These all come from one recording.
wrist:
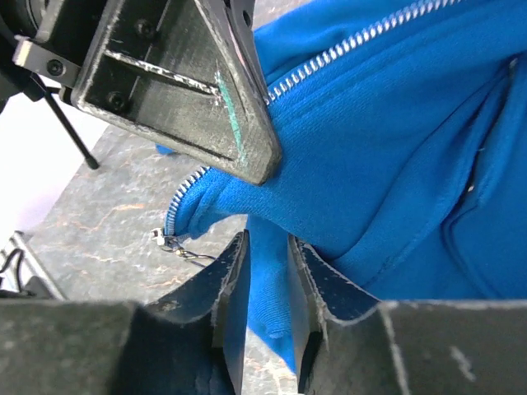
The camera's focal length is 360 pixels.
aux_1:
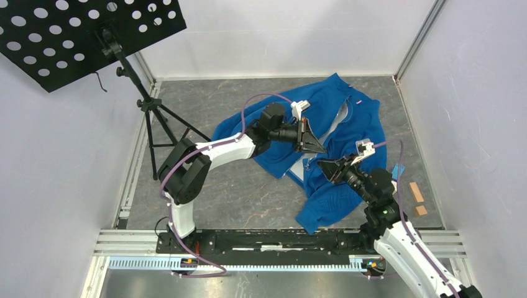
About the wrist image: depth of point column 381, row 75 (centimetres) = 10.9
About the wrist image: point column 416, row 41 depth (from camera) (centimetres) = 10.9
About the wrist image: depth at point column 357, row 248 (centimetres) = 13.2
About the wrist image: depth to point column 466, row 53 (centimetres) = 11.2
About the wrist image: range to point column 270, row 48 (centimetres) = 42.8
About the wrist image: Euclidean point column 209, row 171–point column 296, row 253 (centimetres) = 4.0
